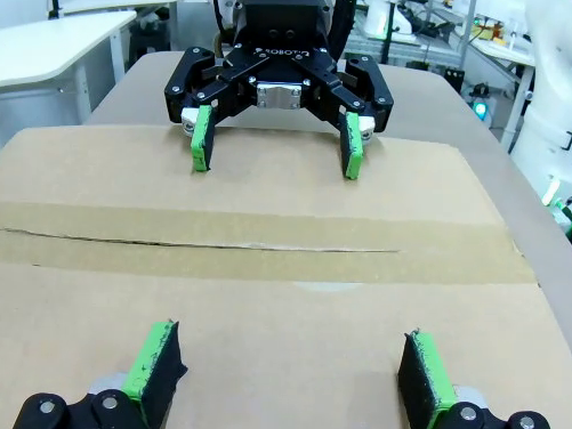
Judging by eye, the point at 188,414 is 12 centimeters from the camera.
Comparing how far the point at 444,22 and the point at 160,119 are from the camera, the nearer is the point at 160,119.
The point at 507,10 is at a depth of 146 centimeters.
The point at 339,330 is at a depth of 16 centimeters.
